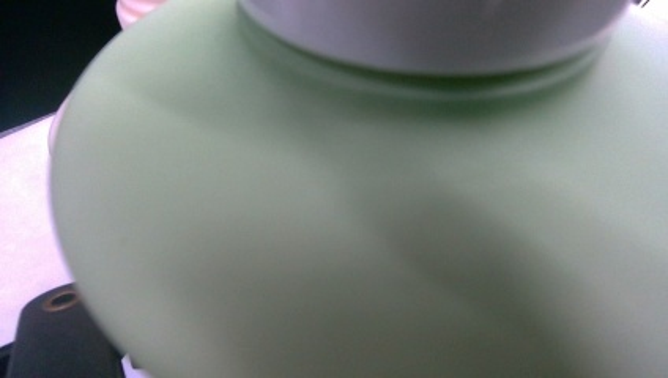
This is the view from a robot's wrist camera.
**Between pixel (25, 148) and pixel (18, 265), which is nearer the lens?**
Pixel (18, 265).

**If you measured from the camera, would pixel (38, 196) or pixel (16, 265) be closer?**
Pixel (16, 265).

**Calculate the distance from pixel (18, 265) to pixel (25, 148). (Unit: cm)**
13.0 centimeters.

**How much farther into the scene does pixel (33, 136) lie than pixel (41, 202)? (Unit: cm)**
4.5 centimeters.

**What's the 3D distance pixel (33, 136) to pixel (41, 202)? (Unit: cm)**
9.0 centimeters.

